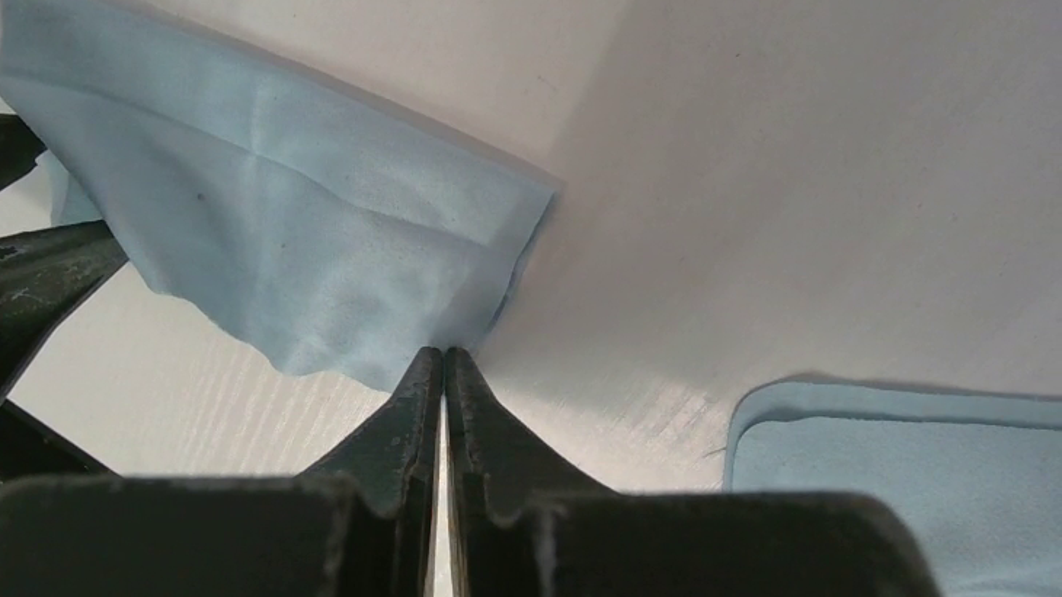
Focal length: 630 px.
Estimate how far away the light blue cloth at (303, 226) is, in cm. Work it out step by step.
Physical size ~ 13.1 cm
Edges: (0, 92), (497, 312)
Apparent size = sqrt((497 - 0)**2 + (312 - 92)**2) = 544 px
Distance from the camera = focal length * physical size / apparent size = 630 * 13.1 / 544 = 15.2 cm
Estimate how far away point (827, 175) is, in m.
0.110
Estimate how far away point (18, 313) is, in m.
0.134
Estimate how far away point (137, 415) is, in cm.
20.0
